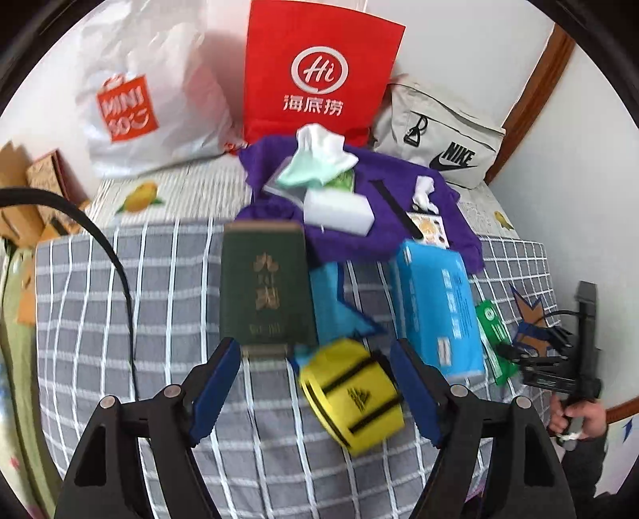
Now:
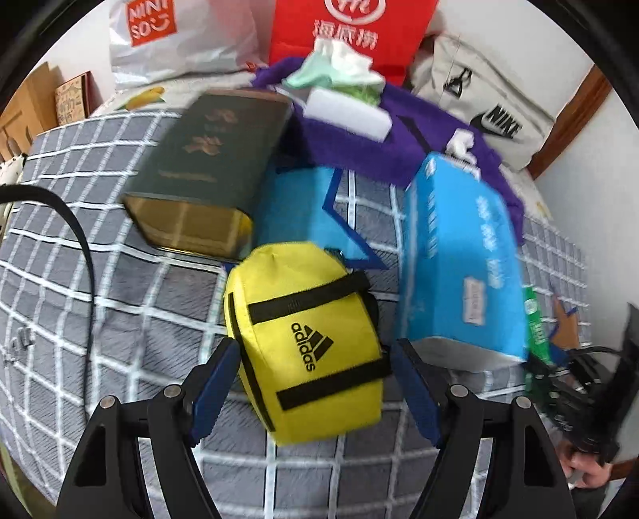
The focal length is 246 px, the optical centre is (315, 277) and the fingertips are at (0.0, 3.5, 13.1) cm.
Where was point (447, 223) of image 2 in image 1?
[422, 300]
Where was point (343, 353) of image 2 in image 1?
[377, 397]
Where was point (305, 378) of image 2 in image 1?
[360, 416]
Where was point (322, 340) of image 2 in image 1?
[365, 393]
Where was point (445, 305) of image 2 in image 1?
[427, 358]
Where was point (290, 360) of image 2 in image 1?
[350, 409]
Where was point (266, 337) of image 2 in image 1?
[335, 401]
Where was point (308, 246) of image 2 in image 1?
[343, 344]
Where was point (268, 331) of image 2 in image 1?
[335, 397]
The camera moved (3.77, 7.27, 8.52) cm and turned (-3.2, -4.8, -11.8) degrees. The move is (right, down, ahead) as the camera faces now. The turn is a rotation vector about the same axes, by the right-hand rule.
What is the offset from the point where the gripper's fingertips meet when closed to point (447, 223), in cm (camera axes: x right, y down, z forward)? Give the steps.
In image 1: (422, 300)
Lens distortion: too large to triangulate
Estimated depth ≈ 13.8 cm
Right of the camera ≈ 8.4 cm
Down from the camera ≈ -3.4 cm
Offset = (right, down, depth) - fingertips = (8.4, -3.4, 13.8) - (0.0, 3.5, 13.1) = (8.4, -6.9, 0.7) cm
Would closing now pinch that exact spot? no
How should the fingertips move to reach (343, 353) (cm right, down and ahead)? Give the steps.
In image 1: (377, 397)
Lens distortion: too large to triangulate
Estimated depth ≈ 11.9 cm
Right of the camera = (x - centre x) × depth / focal length = (343 - 315) × 11.9 / 246 = 1.4 cm
Down from the camera = (y - centre y) × depth / focal length = (353 - 277) × 11.9 / 246 = 3.7 cm
Offset = (right, down, depth) - fingertips = (1.4, 3.7, 11.9) - (0.0, 3.5, 13.1) = (1.4, 0.2, -1.2) cm
Would closing now pinch that exact spot? yes
